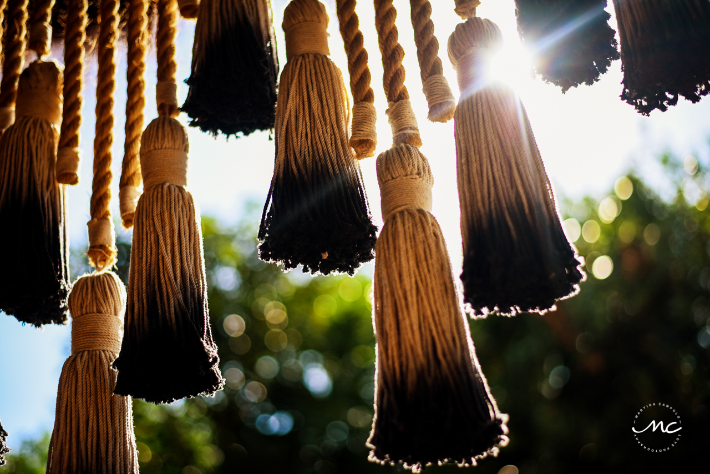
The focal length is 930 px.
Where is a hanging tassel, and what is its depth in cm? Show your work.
Position in the image: (504, 191)
Endpoints: (474, 8), (527, 311)
Span in the image = √((527 − 474)² + (311 − 8)²) = 308 px
True span ≈ 16.5 cm
Depth = focal length × true span / span in the image = 930 × 16.5 / 308 = 49.8 cm
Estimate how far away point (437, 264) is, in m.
0.50
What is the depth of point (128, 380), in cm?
51.4
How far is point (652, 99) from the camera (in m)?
0.50
